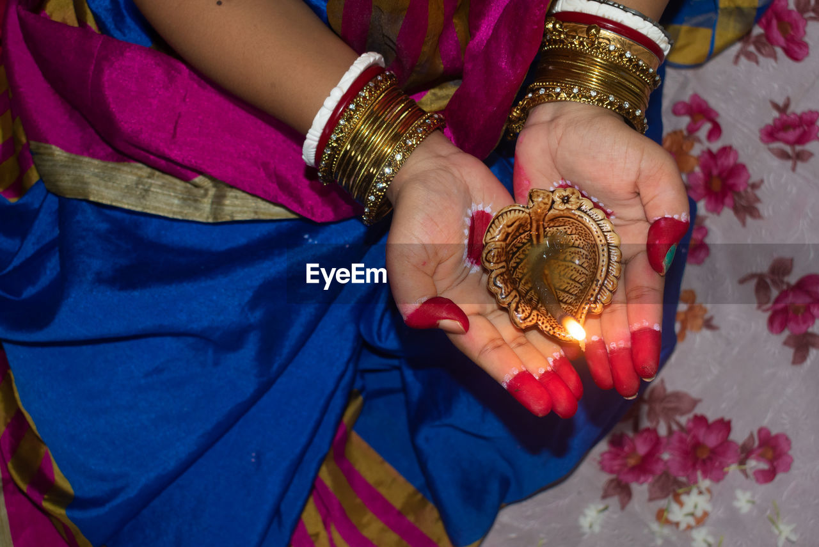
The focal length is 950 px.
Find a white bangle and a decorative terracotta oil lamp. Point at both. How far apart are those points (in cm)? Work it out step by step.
White bangle: pixel (334, 102), depth ~ 52.2 cm
Decorative terracotta oil lamp: pixel (552, 261), depth ~ 53.7 cm
Gap in the image plane ~ 14.9 cm
Depth gap = 53.7 - 52.2 = 1.5 cm
Total distance = sqrt(gap in the image plane**2 + depth gap**2) = sqrt(14.9**2 + 1.5**2) = 15.0 cm
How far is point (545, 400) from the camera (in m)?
0.490
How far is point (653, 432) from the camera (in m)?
0.652
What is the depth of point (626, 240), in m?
0.537
